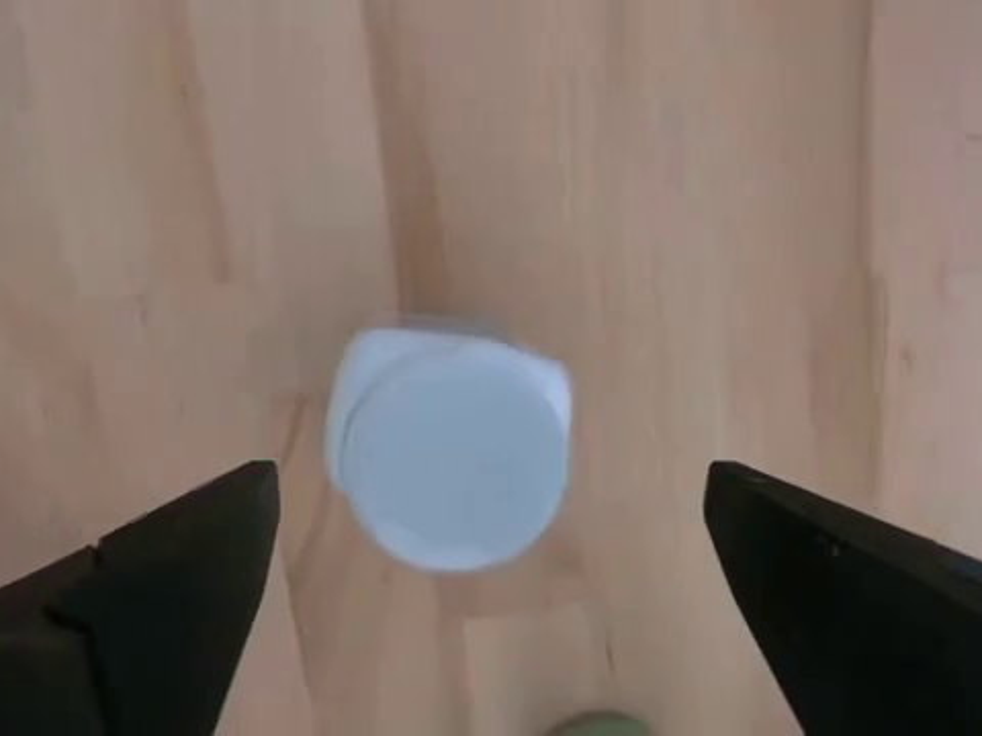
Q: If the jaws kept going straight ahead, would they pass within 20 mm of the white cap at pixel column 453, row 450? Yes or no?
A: Yes.
